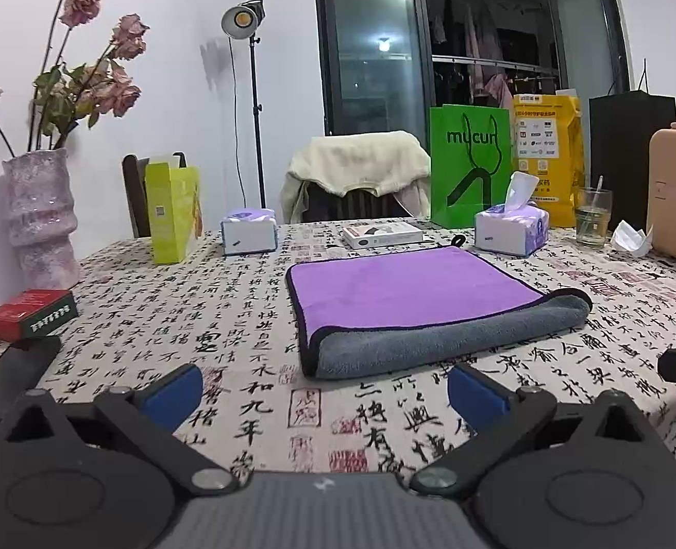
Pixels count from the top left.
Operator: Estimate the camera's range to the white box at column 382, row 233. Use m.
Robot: About 0.683 m from the camera.
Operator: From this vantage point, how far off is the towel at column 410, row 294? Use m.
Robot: I'd say 0.440 m.
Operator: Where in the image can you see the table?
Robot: column 246, row 423
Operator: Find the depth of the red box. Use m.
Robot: 0.349 m.
